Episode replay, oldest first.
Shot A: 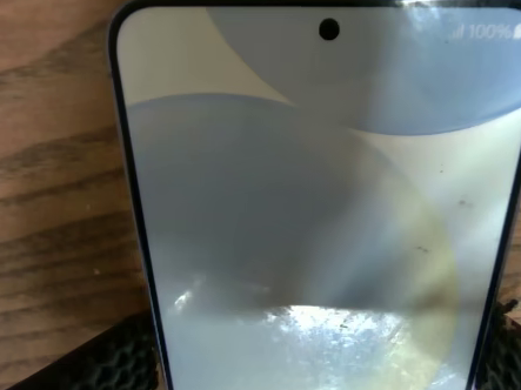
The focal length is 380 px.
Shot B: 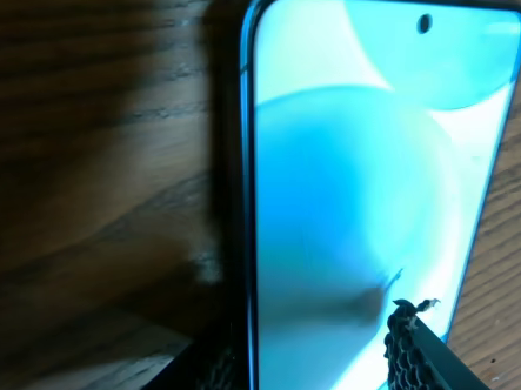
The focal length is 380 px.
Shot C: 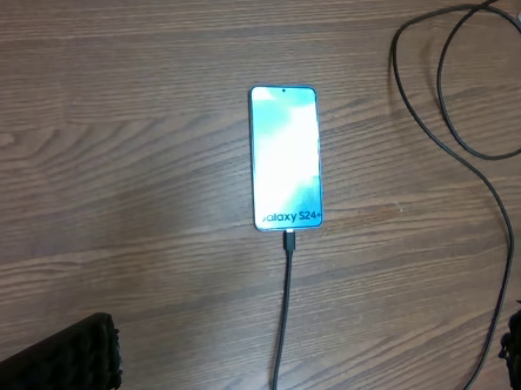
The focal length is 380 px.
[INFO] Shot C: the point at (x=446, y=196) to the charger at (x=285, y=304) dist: 23.9 cm.
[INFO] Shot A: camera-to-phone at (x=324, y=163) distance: 6.9 cm.
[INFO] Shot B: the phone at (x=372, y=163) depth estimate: 8.1 cm.
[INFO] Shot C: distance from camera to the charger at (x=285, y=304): 41.7 cm.
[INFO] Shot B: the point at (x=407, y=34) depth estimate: 7.2 cm.
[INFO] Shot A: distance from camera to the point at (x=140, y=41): 6.5 cm.
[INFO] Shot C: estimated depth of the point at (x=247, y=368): 41.0 cm.
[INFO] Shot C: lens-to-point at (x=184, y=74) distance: 41.9 cm.
